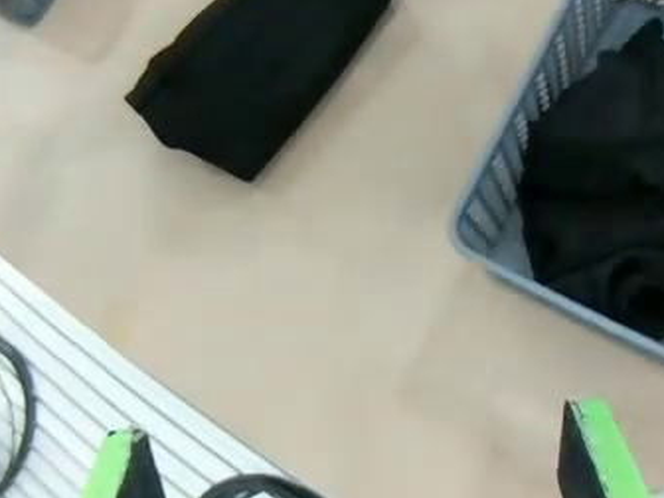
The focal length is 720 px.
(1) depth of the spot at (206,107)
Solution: roughly 0.648 metres
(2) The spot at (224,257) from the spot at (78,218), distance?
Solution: roughly 0.185 metres
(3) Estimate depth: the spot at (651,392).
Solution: roughly 0.510 metres
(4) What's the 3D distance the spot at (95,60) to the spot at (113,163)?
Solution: roughly 0.136 metres
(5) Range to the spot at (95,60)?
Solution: roughly 0.764 metres
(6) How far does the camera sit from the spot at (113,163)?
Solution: roughly 0.722 metres
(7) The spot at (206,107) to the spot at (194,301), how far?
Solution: roughly 0.178 metres
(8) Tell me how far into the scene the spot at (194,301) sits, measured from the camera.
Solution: roughly 0.655 metres
